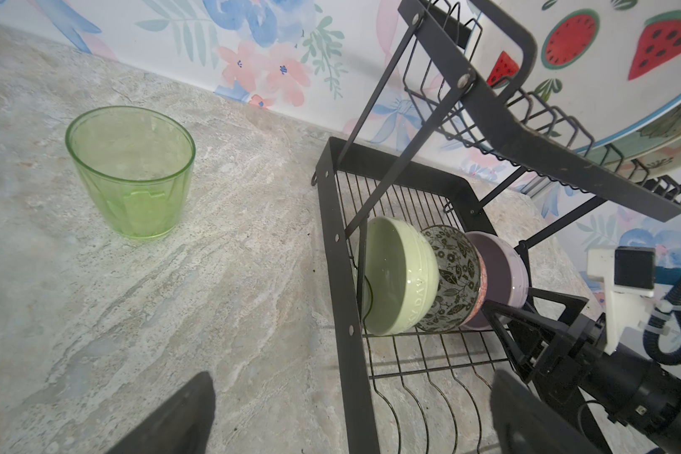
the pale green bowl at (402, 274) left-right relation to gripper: right
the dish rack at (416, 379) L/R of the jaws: right
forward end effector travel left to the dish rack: 15 centimetres
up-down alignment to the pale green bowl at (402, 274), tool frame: 7 centimetres down
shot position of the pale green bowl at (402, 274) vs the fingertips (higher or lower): higher
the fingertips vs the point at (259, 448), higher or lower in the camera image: higher
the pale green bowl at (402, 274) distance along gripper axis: 15 centimetres
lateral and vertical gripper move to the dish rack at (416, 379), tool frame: 7 centimetres right, then 20 centimetres down
